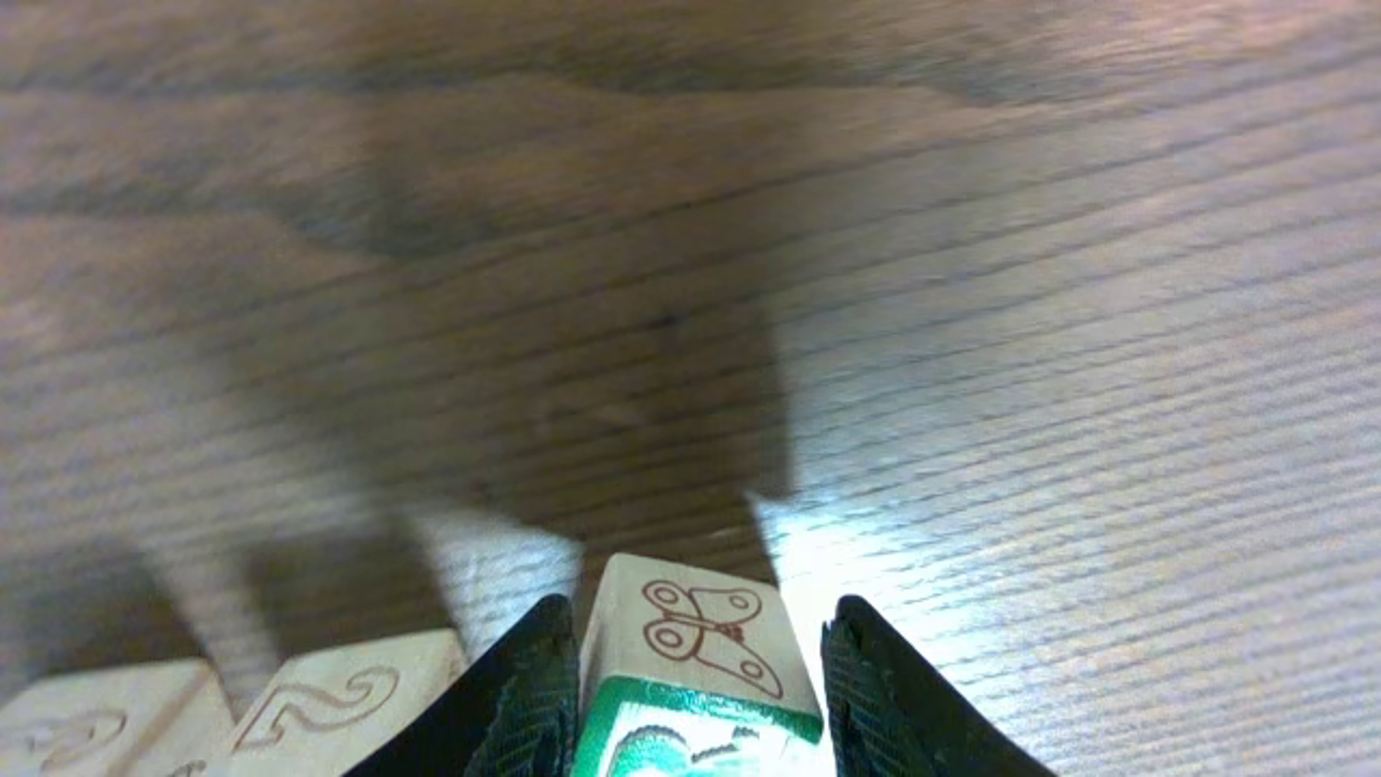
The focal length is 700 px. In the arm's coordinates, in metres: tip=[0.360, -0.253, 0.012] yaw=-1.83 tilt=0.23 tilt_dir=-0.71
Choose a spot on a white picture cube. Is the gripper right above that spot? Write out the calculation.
White picture cube: pixel (698, 693)
Going straight down, the gripper lands at: (688, 637)
Offset right in the picture ≈ 0.000 m
Offset up in the picture ≈ 0.000 m
Picture right, in the arm's axes = (cos(yaw), sin(yaw)) = (cos(-1.83), sin(-1.83)) = (-0.256, -0.967)
Picture up, in the arm's axes = (-sin(yaw), cos(yaw)) = (0.967, -0.256)
Move = offset right * picture right + offset up * picture up = 0.000 * (-0.256, -0.967) + 0.000 * (0.967, -0.256) = (0.000, 0.000) m
Goal = tip + move = (0.360, -0.253) + (0.000, 0.000) = (0.360, -0.253) m
Distance to move = sqrt(0.000^2 + 0.000^2) = 0.000 m
Lined up (within 0.02 m)? 0.000 < 0.02, so yes
